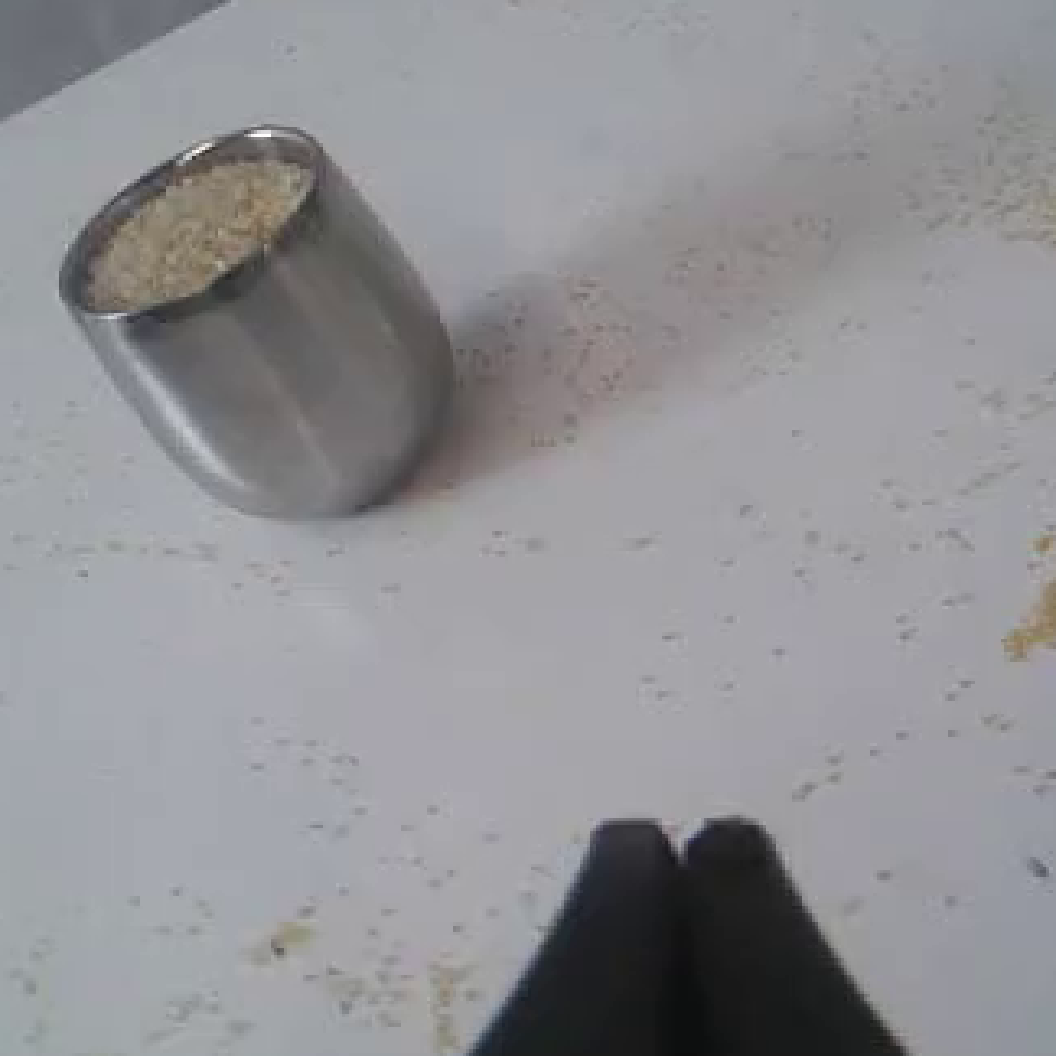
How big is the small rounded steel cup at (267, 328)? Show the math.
Real span ≈ 9.5 cm
Edge pixels: (150, 173), (389, 491)
Span in pixels = √((389 − 150)² + (491 − 173)²) = 398 px
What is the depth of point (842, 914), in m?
0.27
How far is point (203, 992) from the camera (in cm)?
31.1
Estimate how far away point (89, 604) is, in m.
0.41
